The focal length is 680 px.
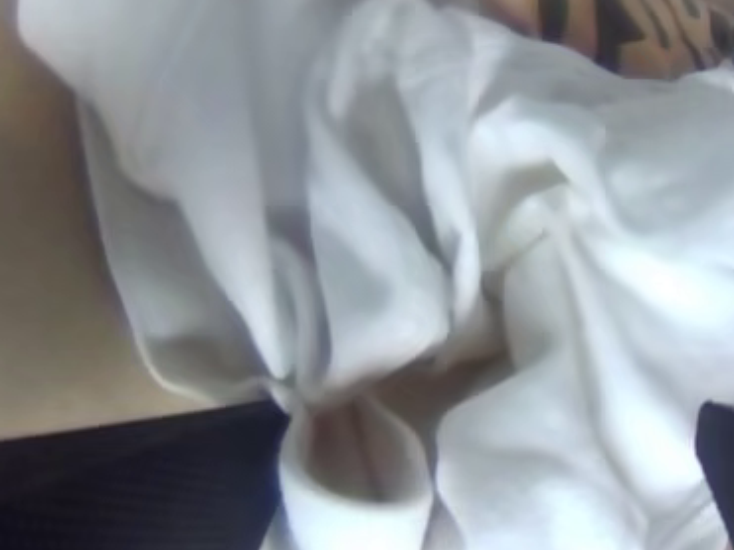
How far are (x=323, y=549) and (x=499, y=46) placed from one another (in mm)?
93

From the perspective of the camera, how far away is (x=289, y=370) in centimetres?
9.9

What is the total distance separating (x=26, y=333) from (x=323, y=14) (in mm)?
73

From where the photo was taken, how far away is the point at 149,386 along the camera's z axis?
0.120 m

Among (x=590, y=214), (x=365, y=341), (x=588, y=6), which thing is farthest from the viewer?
(x=588, y=6)

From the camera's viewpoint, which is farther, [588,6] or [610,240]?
[588,6]

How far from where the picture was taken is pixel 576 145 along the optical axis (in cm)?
11.7

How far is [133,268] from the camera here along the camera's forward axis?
10.5 centimetres

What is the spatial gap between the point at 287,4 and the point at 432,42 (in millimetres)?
26

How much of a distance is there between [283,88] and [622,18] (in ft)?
0.506

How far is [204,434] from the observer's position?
0.081 m

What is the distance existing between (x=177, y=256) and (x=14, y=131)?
0.040 metres

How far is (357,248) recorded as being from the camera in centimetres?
9.9

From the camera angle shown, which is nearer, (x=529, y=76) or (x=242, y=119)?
(x=242, y=119)

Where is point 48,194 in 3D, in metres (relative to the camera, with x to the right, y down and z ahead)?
(-0.057, -0.013, 0.111)

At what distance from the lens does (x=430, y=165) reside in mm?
109

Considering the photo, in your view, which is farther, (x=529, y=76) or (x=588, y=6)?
(x=588, y=6)

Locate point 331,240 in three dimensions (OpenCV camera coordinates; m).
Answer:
(-0.005, -0.005, 0.099)

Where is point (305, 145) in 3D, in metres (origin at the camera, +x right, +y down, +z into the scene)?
(-0.010, -0.020, 0.103)

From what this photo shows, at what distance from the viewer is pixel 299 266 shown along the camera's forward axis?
0.326ft

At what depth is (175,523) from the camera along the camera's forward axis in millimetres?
75

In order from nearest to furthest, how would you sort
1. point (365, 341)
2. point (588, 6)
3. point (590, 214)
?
1. point (365, 341)
2. point (590, 214)
3. point (588, 6)

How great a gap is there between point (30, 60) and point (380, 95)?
65mm
